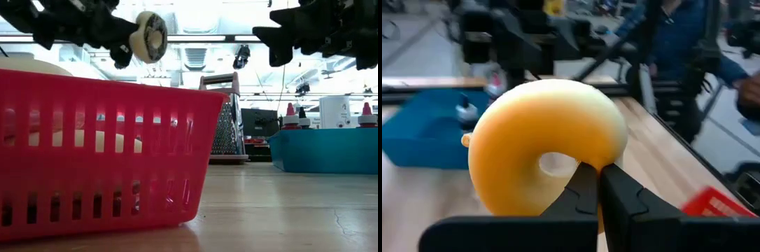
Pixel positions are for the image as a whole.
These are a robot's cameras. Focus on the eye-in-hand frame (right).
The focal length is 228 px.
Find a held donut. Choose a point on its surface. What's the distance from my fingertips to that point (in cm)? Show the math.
Where the fingertips would meet: at (598, 167), depth ≈ 11.0 cm
Held donut: at (545, 145), depth ≈ 9.9 cm
Ahead = object depth − fingertip depth = 9.9 − 11.0 = -1.1 cm
Right of the fingertips ≈ -2.4 cm
Down from the fingertips ≈ -1.1 cm
Straight-line distance = √(ahead² + right² + down²) = √((-1.1)² + (-2.4)² + (-1.1)²) = 2.9 cm
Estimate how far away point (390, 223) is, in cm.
30.6
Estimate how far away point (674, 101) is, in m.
0.775
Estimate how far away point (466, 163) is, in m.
0.388
